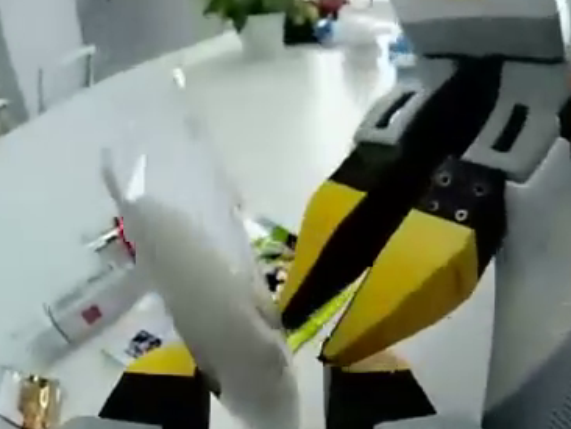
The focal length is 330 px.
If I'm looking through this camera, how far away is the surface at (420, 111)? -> Estimated at 116 millimetres.
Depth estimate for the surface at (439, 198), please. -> Estimated at 82 millimetres.
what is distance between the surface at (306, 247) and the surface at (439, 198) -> ~44 millimetres
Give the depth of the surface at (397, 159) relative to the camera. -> Approximately 113 millimetres.
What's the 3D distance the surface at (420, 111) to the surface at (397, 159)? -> About 23 millimetres apart.
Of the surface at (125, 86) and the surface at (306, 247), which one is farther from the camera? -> The surface at (125, 86) is further away.
